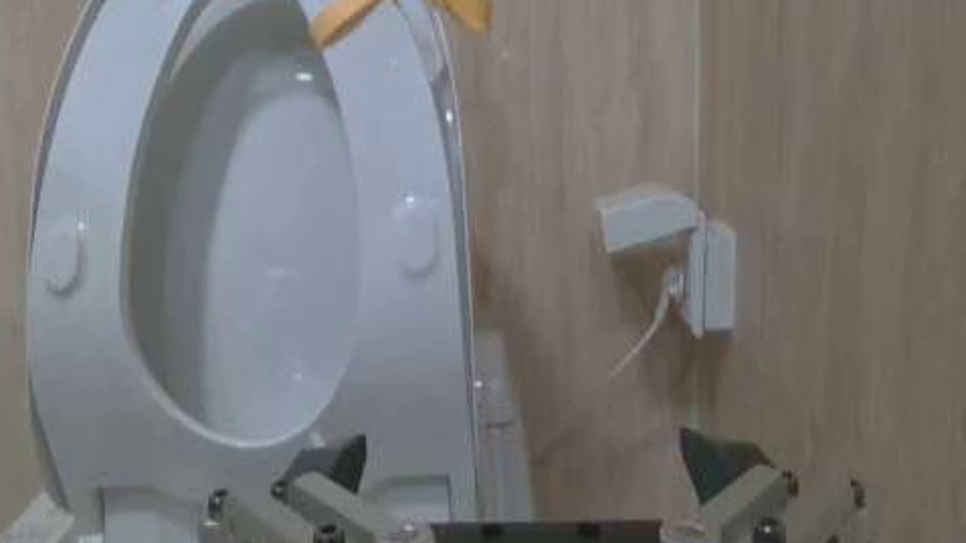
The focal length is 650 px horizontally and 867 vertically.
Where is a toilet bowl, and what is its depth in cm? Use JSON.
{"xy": [249, 297], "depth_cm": 61.6}
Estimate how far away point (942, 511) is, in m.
0.407
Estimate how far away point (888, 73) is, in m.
0.458
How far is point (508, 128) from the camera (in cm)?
89.0
